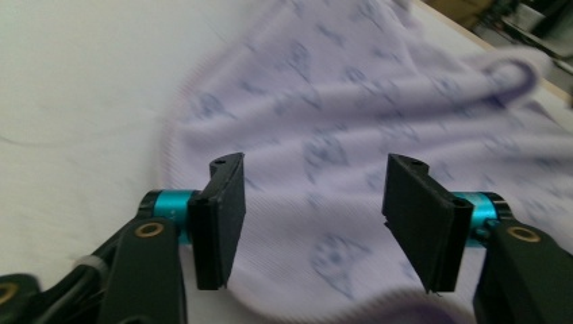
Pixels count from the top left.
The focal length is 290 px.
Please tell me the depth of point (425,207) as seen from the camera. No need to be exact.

3 inches.

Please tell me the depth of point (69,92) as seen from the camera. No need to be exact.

6 inches.

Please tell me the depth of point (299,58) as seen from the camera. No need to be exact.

8 inches.

